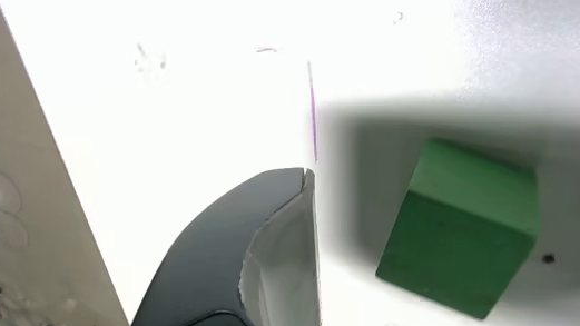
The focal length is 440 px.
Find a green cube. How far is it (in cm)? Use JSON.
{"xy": [467, 226], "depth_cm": 13.2}
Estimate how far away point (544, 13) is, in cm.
12.7
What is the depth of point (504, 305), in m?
0.190
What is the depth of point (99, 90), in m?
0.213
